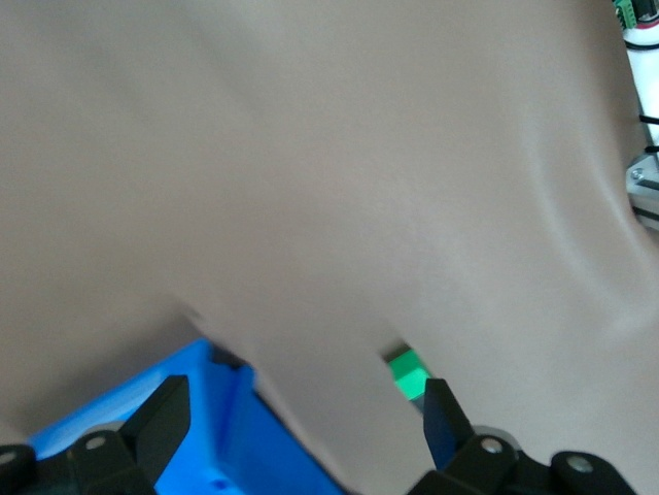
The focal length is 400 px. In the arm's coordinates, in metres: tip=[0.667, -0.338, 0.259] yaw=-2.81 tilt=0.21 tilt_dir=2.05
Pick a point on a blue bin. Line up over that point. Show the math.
Blue bin: at (237, 451)
Spot straight below the gripper: (313, 239)
Gap right in the picture ≈ -0.071 m
Gap up in the picture ≈ -0.157 m
Picture right, in the arm's axes = (cos(yaw), sin(yaw)) = (cos(-2.81), sin(-2.81)) = (-0.946, -0.326)
Picture up, in the arm's axes = (-sin(yaw), cos(yaw)) = (0.326, -0.946)
Move = gap right * picture right + gap up * picture up = -0.071 * (-0.946, -0.326) + (-0.157) * (0.326, -0.946) = (0.016, 0.172) m
Goal = tip + move = (0.667, -0.338) + (0.016, 0.172) = (0.683, -0.166) m
Distance to move = sqrt(0.016^2 + 0.172^2) = 0.173 m
Lined up before moving (within 0.02 m)? 0.173 >= 0.02, so no
